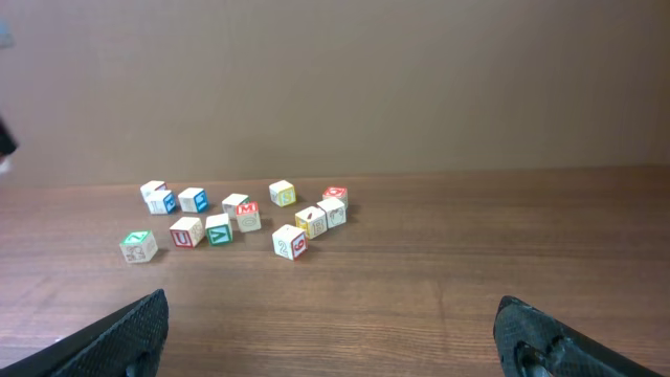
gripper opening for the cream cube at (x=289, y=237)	4.2 cm
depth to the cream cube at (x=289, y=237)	41.5 cm
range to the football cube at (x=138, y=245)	43.3 cm
